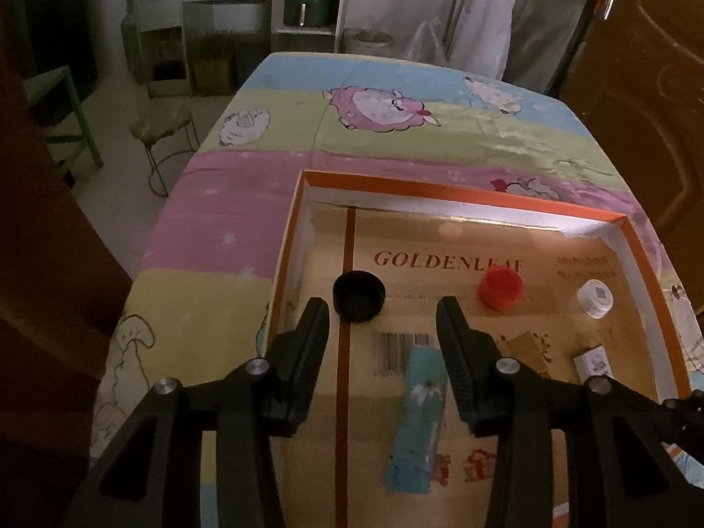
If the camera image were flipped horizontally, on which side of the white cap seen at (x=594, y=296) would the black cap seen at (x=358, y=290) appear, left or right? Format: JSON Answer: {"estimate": "right"}
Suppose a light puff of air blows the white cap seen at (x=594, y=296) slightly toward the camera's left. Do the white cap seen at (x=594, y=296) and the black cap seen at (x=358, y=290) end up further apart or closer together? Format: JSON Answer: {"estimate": "closer together"}
